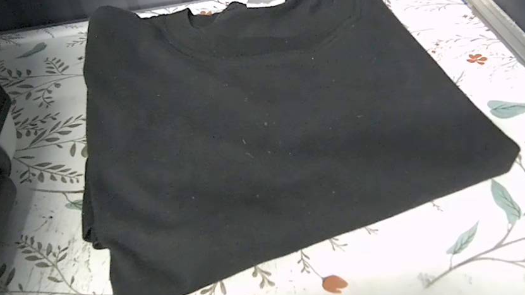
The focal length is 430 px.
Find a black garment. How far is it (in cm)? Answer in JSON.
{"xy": [276, 125], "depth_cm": 26.9}
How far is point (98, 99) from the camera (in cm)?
29.1
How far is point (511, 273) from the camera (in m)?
0.207
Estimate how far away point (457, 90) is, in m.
0.281
